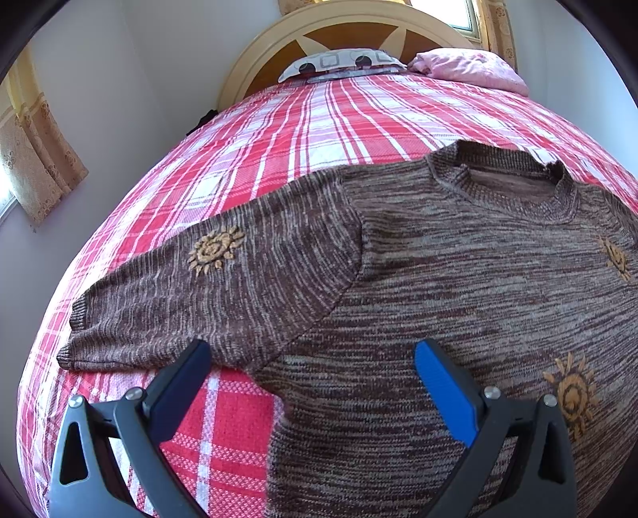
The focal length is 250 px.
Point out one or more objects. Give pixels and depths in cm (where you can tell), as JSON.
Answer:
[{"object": "brown knit sweater", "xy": [458, 279], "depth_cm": 12.1}, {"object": "pink pillow", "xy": [471, 69]}, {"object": "red plaid bed", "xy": [278, 132], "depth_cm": 39.3}, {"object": "wooden headboard", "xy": [319, 28]}, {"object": "patterned pillow", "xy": [342, 61]}]

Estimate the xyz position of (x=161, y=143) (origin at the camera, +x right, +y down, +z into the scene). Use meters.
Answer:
(-1.086, -0.924, 1.336)

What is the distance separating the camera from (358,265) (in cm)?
14.0

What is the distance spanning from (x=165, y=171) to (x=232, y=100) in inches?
48.16

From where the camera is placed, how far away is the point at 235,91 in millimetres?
1203

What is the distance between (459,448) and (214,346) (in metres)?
0.131

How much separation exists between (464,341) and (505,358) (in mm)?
26

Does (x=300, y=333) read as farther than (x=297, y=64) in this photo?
No

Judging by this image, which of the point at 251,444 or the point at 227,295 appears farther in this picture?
the point at 227,295

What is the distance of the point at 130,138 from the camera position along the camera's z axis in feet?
3.420

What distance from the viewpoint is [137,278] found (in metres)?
0.197

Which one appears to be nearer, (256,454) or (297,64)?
(256,454)

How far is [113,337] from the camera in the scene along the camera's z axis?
0.145 m

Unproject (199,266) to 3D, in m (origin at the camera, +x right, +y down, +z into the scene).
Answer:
(-0.092, -0.004, 0.185)

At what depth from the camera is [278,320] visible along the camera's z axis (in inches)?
5.22

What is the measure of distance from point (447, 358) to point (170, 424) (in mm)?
109

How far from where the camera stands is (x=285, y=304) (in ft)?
0.458

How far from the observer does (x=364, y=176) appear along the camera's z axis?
19.9 centimetres
